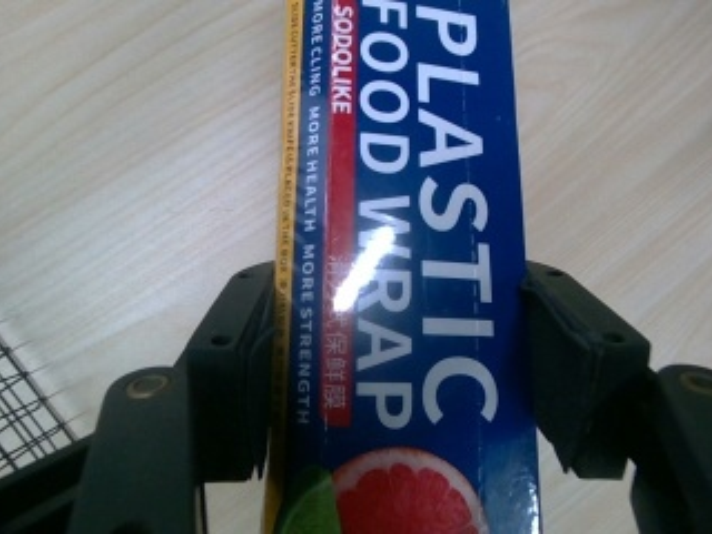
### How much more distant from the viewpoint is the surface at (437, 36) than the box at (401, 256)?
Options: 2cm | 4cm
2cm

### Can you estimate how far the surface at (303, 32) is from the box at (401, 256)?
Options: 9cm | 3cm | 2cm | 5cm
5cm

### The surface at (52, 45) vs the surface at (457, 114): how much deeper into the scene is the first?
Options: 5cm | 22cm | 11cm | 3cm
11cm

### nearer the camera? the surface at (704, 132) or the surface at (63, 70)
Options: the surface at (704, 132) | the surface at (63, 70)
the surface at (63, 70)

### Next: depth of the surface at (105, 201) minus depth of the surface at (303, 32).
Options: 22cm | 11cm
11cm

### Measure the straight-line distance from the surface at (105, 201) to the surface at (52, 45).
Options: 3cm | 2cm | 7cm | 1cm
7cm

